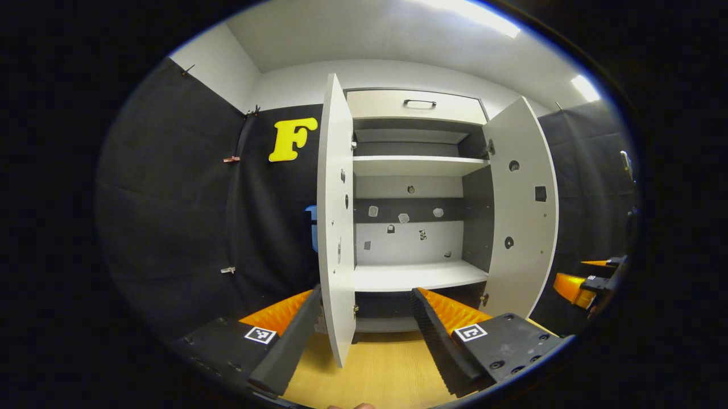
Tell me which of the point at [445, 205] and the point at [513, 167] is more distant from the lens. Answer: I think the point at [445, 205].
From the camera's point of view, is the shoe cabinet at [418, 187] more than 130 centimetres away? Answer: no
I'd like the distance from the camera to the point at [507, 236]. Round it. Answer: It's 41 centimetres away.
